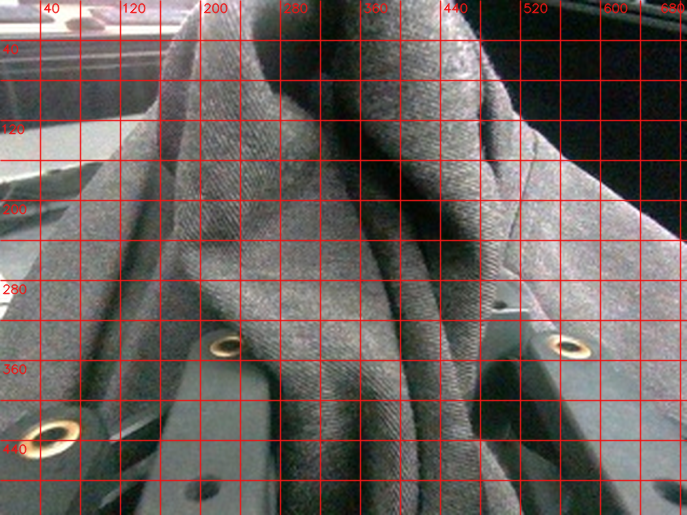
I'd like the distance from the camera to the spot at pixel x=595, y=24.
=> 108.2 centimeters
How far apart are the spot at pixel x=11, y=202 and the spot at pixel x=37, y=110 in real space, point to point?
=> 34.9 centimeters
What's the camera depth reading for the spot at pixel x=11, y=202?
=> 164.7 centimeters
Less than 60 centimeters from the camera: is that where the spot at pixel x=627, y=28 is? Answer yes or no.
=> no
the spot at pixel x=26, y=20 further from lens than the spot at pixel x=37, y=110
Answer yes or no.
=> no
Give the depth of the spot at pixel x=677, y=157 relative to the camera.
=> 108.0 centimeters
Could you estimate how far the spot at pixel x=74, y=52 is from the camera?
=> 120.6 centimeters
